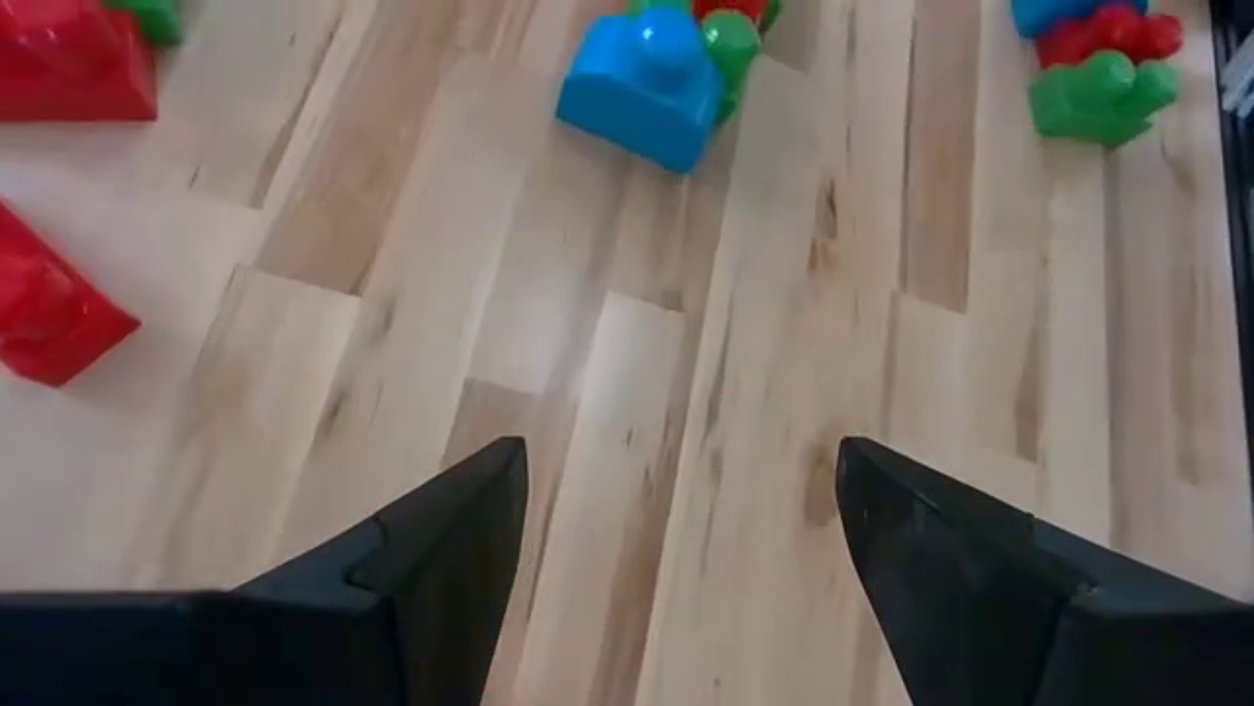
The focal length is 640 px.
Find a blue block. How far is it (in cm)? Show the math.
Location: (641, 87)
Edge pixels: (580, 45), (715, 108)
Size in the image = sqrt((715 - 580)**2 + (108 - 45)**2) = 149 px
Real size ~ 5.9 cm
Depth = focal length * real size / size in the image = 640 * 5.9 / 149 = 25.3 cm
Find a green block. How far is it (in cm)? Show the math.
Location: (1100, 99)
Edge pixels: (1095, 142), (1111, 51)
Size in the image = sqrt((1111 - 1095)**2 + (142 - 51)**2) = 92 px
Real size ~ 4.9 cm
Depth = focal length * real size / size in the image = 640 * 4.9 / 92 = 34.1 cm
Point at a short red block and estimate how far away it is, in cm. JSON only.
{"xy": [63, 324], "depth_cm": 18.8}
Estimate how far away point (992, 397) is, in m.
0.302
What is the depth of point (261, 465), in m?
0.212
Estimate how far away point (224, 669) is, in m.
0.038
